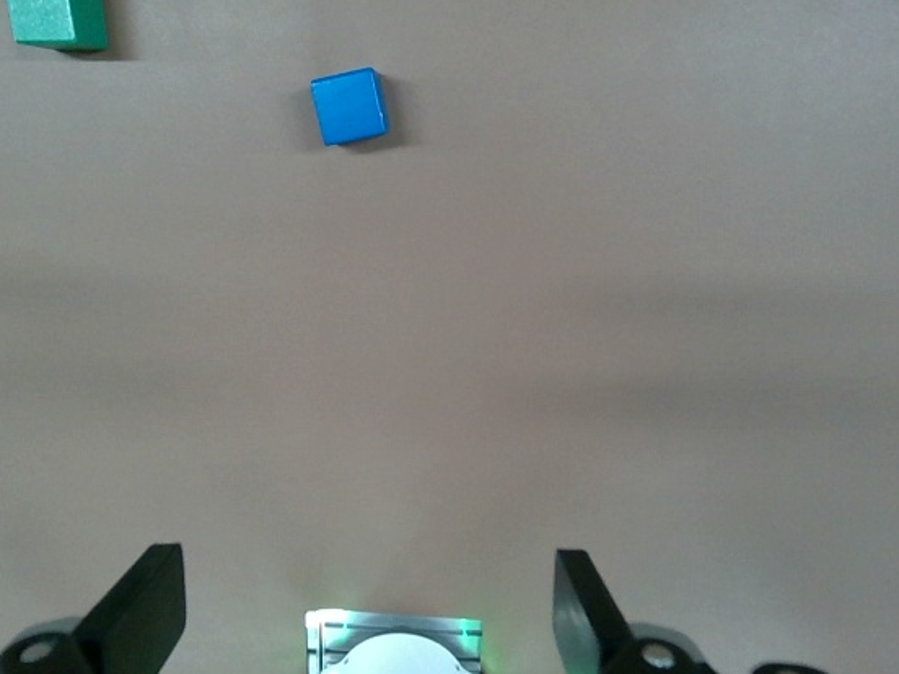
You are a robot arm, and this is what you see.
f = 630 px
How far sideways, vertically and forward or back is the blue cube seen at [350, 98] from the tool tip? Answer: 3.7 cm to the left, 20.0 cm up, 33.8 cm forward
